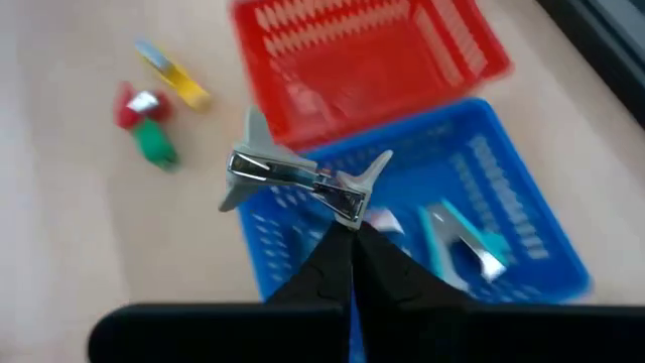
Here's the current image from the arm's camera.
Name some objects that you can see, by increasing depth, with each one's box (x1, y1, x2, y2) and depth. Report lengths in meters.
- teal clip: [418, 200, 510, 291]; 0.208 m
- blue plastic basket: [239, 99, 590, 302]; 0.215 m
- green clip: [133, 118, 178, 171]; 0.232 m
- black electronic device: [537, 0, 645, 127]; 0.246 m
- yellow clip: [135, 40, 211, 111]; 0.260 m
- red plastic basket: [233, 0, 510, 150]; 0.264 m

